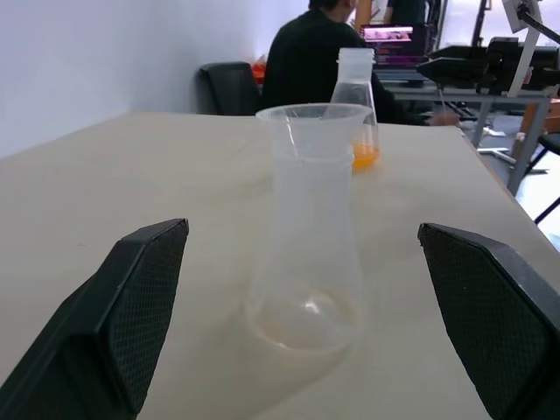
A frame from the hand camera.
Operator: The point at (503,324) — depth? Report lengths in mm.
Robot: 65 millimetres
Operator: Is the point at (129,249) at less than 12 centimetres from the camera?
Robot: yes
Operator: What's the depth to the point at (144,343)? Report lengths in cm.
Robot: 7.0 centimetres
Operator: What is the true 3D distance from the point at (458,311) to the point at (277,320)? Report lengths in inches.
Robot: 6.5 inches
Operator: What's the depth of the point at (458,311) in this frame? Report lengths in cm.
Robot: 8.0 centimetres
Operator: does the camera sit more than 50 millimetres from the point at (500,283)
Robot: yes
